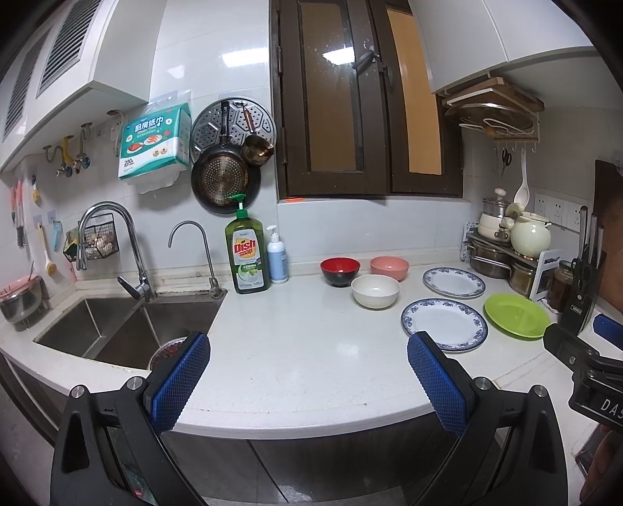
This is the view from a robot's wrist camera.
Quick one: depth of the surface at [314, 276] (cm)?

About 76.5 cm from the camera.

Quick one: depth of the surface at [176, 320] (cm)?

About 68.3 cm from the camera.

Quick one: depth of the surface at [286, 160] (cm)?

About 72.1 cm from the camera.

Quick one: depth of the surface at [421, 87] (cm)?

About 65.5 cm from the camera.

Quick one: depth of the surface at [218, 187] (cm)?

About 62.9 cm from the camera.

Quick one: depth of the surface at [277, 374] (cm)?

About 38.2 cm from the camera.

